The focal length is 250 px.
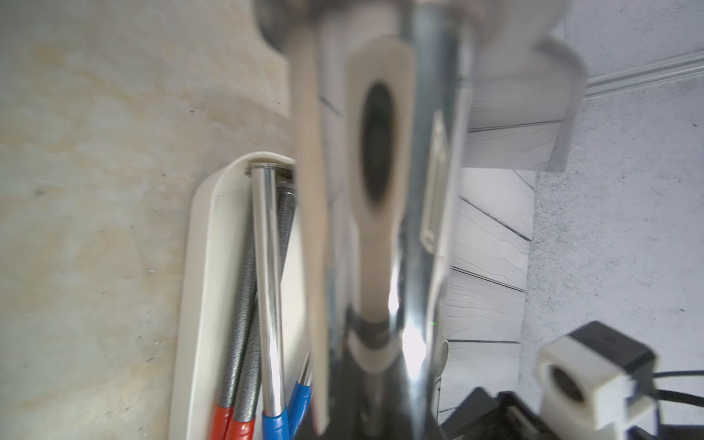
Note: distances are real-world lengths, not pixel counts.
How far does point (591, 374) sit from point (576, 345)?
0.70 inches

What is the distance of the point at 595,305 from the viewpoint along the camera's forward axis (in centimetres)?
59.6

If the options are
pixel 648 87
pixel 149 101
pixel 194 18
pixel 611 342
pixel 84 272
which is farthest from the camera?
pixel 648 87

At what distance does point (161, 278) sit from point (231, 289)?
6.4cm

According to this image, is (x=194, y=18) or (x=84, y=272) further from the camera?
(x=194, y=18)

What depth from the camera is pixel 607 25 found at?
60.8 centimetres

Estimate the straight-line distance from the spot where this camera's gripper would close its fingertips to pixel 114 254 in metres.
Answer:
0.234

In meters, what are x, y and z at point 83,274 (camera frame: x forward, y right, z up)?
(0.194, -0.216, -0.034)

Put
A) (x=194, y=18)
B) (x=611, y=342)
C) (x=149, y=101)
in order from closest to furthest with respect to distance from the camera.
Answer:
(x=611, y=342) → (x=149, y=101) → (x=194, y=18)

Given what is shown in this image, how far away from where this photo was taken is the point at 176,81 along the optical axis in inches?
9.02

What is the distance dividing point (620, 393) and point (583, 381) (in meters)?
0.016

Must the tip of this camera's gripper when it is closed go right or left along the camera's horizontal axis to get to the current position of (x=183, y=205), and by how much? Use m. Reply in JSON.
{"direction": "left", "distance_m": 0.170}

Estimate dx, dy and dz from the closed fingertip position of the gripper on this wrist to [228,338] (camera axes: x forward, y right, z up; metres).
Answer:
(0.176, -0.143, -0.062)

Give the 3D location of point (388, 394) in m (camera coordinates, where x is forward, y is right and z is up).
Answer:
(0.066, 0.008, -0.042)

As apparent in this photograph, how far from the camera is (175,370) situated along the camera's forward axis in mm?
245

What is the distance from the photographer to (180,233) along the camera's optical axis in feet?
0.788

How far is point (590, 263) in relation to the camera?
61.0 cm

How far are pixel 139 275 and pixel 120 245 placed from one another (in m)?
0.028

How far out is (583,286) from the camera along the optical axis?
24.24 inches

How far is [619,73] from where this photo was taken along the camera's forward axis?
0.593 metres

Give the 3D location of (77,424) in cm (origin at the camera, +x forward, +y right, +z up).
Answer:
(19.6, -22.5, -14.6)

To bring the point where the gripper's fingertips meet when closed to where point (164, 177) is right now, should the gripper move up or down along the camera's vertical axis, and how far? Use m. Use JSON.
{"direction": "up", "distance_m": 0.095}

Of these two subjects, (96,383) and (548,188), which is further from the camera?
(548,188)

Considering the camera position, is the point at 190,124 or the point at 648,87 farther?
the point at 648,87

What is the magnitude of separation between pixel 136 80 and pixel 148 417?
0.933 feet

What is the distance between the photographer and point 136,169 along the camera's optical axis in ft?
0.698

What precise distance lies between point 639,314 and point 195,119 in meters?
0.878
